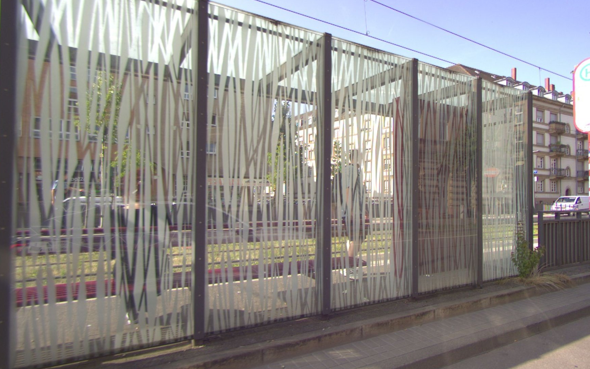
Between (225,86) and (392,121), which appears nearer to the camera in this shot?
(225,86)

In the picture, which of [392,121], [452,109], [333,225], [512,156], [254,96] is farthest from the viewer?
[512,156]

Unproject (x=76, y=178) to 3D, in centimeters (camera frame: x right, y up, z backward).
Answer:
(-147, 4, -227)

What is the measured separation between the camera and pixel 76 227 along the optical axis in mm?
2332

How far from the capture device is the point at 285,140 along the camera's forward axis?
3036mm

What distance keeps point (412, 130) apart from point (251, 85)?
6.38ft

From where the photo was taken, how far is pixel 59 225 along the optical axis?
7.50ft

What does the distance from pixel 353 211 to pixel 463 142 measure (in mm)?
1782

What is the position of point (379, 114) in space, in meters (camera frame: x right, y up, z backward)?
(0.91, 0.72, -3.59)

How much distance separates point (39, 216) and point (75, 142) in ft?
1.66

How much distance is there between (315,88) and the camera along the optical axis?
10.9ft

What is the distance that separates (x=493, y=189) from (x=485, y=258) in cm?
93

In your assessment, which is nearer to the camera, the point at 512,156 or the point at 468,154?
the point at 468,154

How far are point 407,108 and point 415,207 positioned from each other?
116 cm

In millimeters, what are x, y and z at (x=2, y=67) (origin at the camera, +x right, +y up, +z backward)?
(-1811, 692, -2101)

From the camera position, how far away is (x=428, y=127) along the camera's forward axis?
417 cm

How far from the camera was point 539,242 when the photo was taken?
4.57 metres

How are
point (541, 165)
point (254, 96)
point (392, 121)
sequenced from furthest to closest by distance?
1. point (541, 165)
2. point (392, 121)
3. point (254, 96)

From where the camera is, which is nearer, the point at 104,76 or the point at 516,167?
the point at 104,76

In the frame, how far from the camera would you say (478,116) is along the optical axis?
14.3 ft

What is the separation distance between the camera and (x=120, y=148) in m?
2.46

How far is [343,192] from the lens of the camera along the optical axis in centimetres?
380

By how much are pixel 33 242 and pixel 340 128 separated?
9.76 meters
